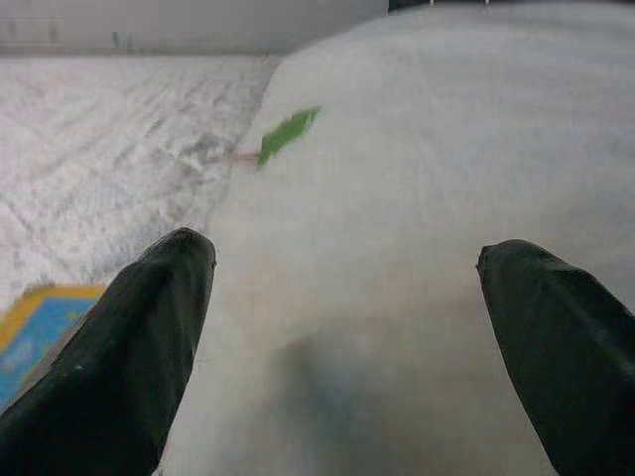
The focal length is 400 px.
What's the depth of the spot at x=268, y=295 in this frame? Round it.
14 cm
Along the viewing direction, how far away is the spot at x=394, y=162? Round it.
15 cm
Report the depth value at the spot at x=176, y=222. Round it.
39 cm
